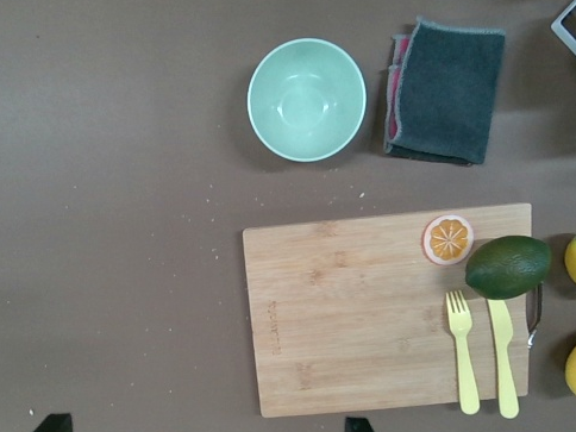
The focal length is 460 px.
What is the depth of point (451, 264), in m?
0.529
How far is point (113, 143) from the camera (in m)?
0.533
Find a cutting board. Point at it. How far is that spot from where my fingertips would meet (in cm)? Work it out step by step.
Where the fingertips would meet: at (213, 427), depth ≈ 16.4 cm
Cutting board: at (352, 336), depth ≈ 55.2 cm
Ahead = object depth - fingertip depth = 55.2 - 16.4 = 38.8 cm
Right of the fingertips ≈ 14.2 cm
Down from the fingertips ≈ 3.1 cm
Distance = sqrt(ahead^2 + right^2 + down^2) = sqrt(38.8^2 + 14.2^2 + 3.1^2) = 41.4 cm
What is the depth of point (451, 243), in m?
0.521
